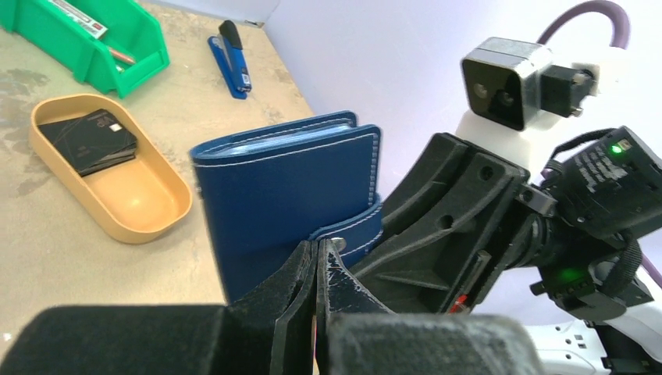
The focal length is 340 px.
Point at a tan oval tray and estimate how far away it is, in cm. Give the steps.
Location: (134, 195)
Opposite edges: (72, 193), (143, 132)
Span in the image = √((143 − 72)² + (193 − 132)²) = 94 px
Physical span ≈ 10.9 cm
Depth = focal length × physical span / span in the image = 340 × 10.9 / 94 = 39.4 cm
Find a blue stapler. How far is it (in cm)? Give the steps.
Location: (226, 47)
Opposite edges: (219, 26), (243, 98)
Span in the image = √((243 − 219)² + (98 − 26)²) = 76 px
Physical span ≈ 14.8 cm
Depth = focal length × physical span / span in the image = 340 × 14.8 / 76 = 66.2 cm
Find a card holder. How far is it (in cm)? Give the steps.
Location: (288, 191)
Opposite edges: (206, 224), (376, 183)
Span in the image = √((376 − 206)² + (224 − 183)²) = 175 px
Physical span ≈ 7.2 cm
Depth = focal length × physical span / span in the image = 340 × 7.2 / 175 = 14.0 cm
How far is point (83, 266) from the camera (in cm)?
35.3
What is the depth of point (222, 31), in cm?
65.0
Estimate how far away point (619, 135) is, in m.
0.200
